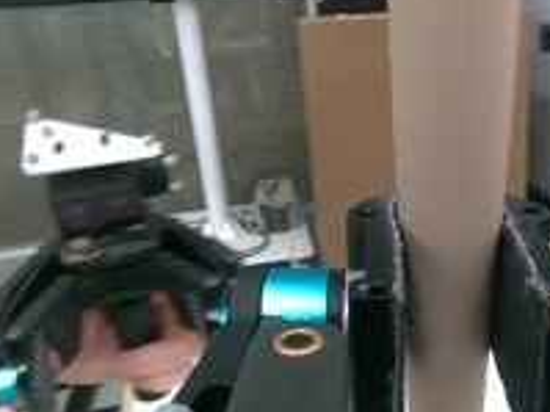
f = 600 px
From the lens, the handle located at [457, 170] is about 8 cm away.
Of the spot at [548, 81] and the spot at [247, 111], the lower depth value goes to the spot at [548, 81].
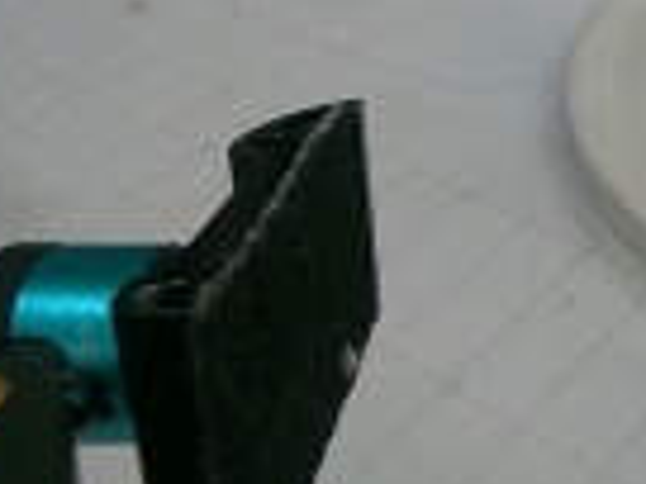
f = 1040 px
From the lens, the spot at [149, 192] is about 29 cm away.
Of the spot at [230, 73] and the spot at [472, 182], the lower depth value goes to the spot at [472, 182].
